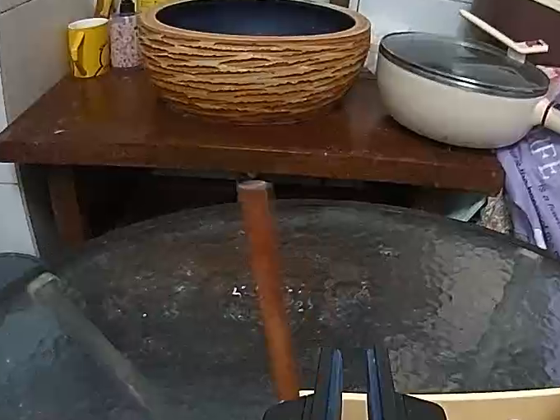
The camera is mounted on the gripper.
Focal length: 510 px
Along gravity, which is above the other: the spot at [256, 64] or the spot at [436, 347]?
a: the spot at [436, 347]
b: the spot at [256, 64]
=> b
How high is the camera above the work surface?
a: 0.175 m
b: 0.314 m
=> b
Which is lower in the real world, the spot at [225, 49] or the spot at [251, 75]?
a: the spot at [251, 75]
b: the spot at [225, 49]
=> a
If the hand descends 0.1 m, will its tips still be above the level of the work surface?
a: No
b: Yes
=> b
